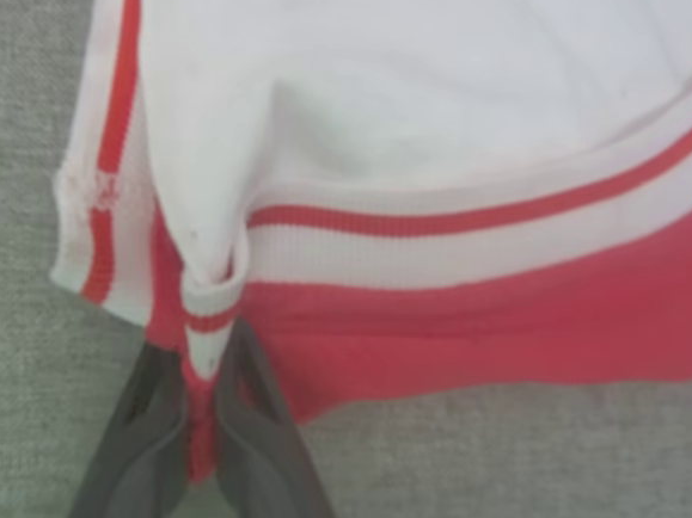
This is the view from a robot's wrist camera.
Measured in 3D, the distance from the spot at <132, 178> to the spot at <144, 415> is 37 mm.
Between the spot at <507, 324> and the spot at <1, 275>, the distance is 85 mm.
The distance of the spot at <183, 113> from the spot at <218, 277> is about 27 mm.
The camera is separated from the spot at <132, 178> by 89 mm.
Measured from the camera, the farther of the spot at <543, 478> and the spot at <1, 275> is the spot at <543, 478>.
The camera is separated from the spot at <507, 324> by 108 mm.
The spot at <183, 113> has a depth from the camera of 91 mm.
